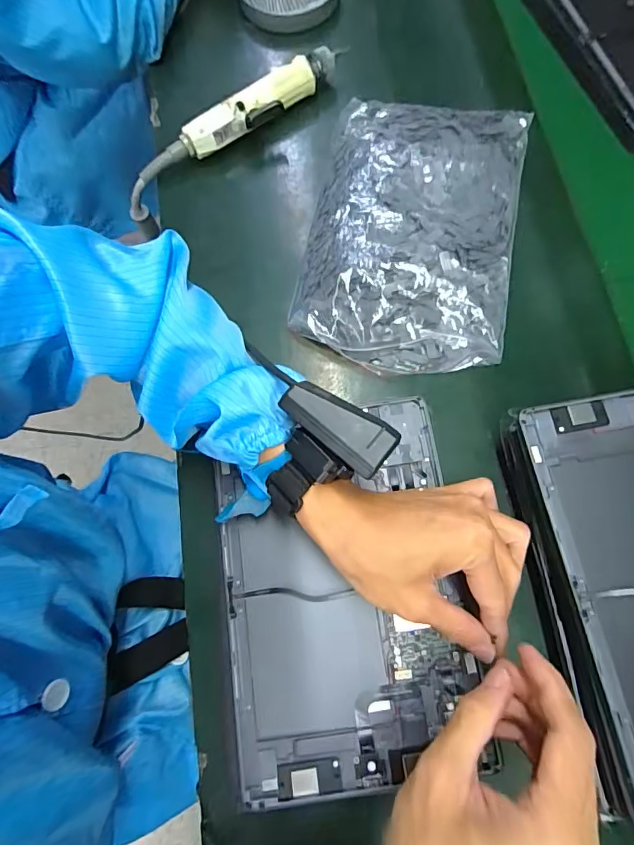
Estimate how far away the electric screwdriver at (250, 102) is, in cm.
47.2
